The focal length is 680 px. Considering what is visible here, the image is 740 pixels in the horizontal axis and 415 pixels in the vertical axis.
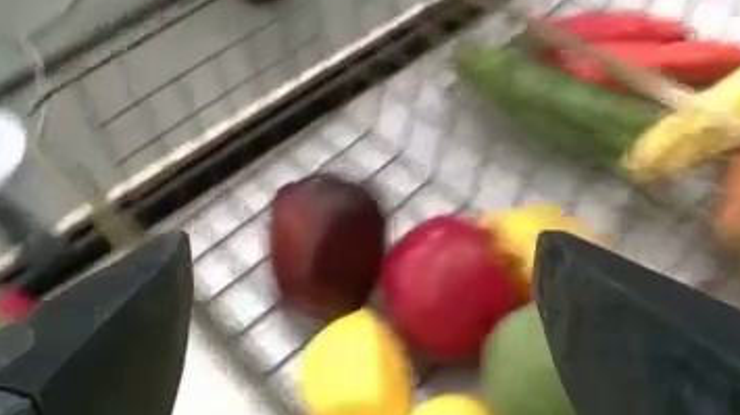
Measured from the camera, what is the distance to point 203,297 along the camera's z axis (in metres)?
0.390

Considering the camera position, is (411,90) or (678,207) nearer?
(678,207)

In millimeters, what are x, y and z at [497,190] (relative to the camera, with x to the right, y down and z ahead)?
(78, -11, 435)

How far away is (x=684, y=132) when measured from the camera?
387 mm

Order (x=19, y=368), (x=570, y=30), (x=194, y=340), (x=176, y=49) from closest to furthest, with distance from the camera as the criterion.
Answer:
(x=19, y=368) < (x=194, y=340) < (x=570, y=30) < (x=176, y=49)

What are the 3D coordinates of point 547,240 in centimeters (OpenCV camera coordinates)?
(2.7, 0.5, 10.8)

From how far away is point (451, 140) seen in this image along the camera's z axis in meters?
0.460

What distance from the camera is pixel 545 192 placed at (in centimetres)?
43.3

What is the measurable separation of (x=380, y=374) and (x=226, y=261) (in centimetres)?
13.8

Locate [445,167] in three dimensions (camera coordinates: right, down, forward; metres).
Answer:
(0.048, -0.026, 0.446)

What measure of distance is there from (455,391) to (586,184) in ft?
0.541

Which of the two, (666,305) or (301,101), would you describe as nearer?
(666,305)

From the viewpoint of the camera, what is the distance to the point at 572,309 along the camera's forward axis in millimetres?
98

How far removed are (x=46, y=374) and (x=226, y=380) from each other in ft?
1.025

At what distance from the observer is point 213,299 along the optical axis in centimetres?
38.8

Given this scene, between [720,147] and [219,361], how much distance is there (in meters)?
0.294

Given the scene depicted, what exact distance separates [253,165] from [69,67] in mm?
1537

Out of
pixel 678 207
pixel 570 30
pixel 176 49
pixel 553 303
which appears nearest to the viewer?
pixel 553 303

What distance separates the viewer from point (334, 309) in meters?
0.362

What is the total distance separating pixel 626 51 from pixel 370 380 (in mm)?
295

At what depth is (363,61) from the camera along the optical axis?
1.619 ft

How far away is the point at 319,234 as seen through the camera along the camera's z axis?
0.339 metres

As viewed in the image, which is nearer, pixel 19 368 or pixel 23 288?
pixel 19 368
